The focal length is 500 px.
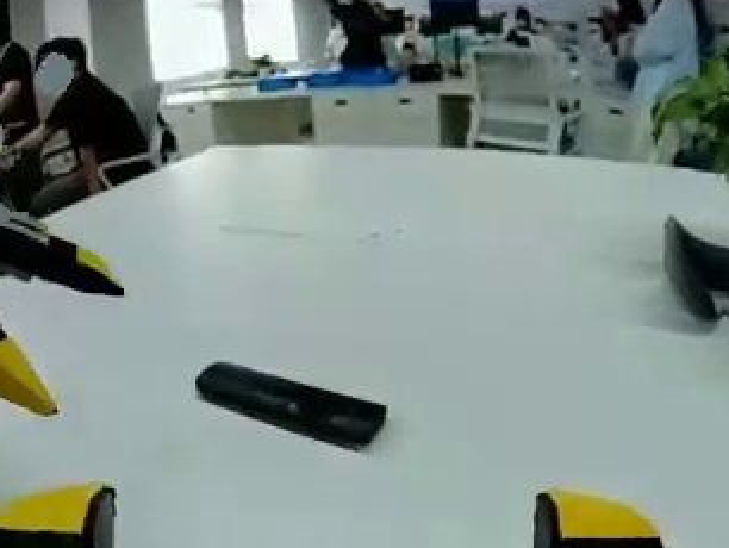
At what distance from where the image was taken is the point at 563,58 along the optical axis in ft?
7.026

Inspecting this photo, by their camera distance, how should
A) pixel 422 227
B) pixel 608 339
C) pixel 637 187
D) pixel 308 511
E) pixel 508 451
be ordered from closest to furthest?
pixel 308 511, pixel 508 451, pixel 608 339, pixel 422 227, pixel 637 187

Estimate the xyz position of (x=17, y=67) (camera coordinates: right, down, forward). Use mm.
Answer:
(-1747, -1043, 1951)

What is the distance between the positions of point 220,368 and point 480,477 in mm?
220

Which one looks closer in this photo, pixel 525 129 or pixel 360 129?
pixel 525 129

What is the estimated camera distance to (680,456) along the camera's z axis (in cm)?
28.1

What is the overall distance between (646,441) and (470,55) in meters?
2.317

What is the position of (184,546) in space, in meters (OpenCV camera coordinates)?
(-0.099, 0.159, 0.245)

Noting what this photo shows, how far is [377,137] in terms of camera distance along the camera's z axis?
2814 millimetres

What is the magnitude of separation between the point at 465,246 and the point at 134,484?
1.532 ft

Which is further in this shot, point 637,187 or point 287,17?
point 287,17

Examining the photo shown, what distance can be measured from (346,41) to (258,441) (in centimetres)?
378.6

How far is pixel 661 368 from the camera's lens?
0.369 m

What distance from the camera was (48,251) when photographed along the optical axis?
29.4 centimetres

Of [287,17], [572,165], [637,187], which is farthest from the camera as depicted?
[287,17]

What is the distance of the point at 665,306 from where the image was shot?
1.493ft

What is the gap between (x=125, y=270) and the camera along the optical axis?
1.959ft

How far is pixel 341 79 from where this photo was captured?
3.009 meters

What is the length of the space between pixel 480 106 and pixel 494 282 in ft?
6.926

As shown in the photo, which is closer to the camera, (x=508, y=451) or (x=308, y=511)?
(x=308, y=511)

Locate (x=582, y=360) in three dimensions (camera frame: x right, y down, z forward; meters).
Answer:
(0.185, 0.074, 0.393)

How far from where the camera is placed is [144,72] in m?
3.603

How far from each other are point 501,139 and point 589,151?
513mm
